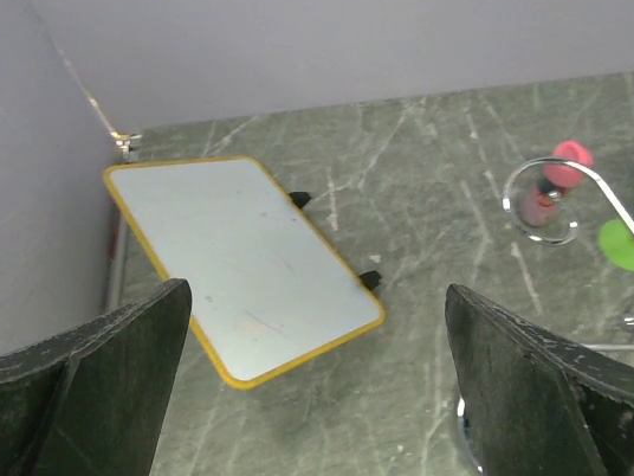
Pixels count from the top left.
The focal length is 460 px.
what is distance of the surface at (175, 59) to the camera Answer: approximately 61.8 centimeters
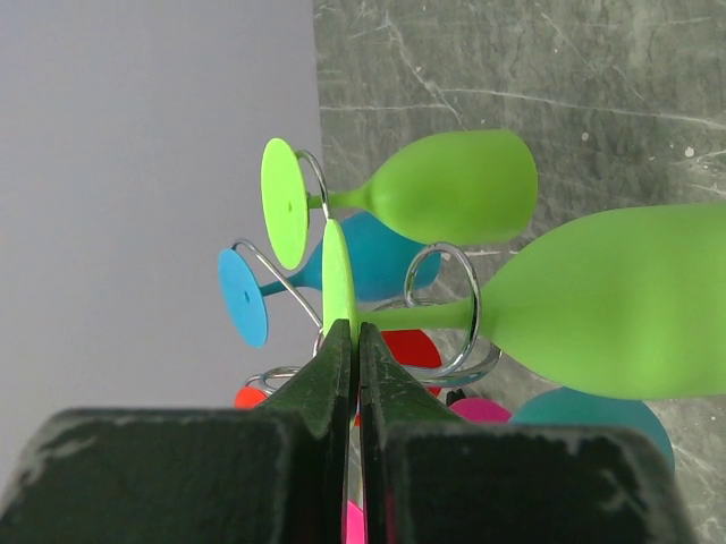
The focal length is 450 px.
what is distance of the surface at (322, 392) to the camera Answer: approximately 8.3 centimeters
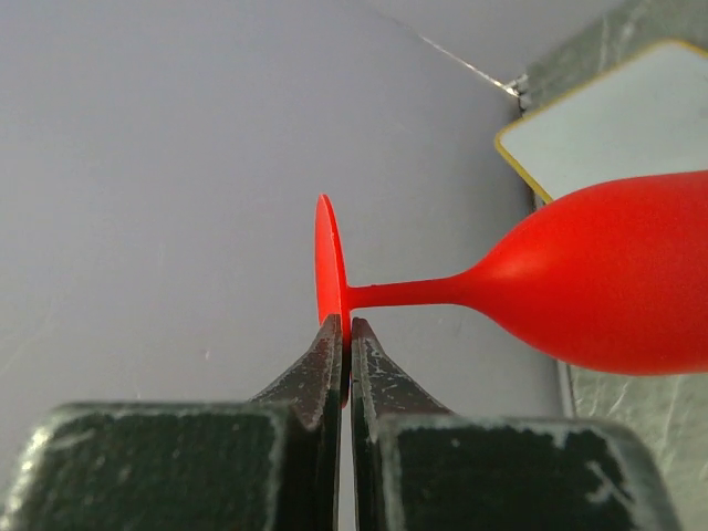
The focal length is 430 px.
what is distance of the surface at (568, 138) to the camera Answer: approximately 43.7 centimeters
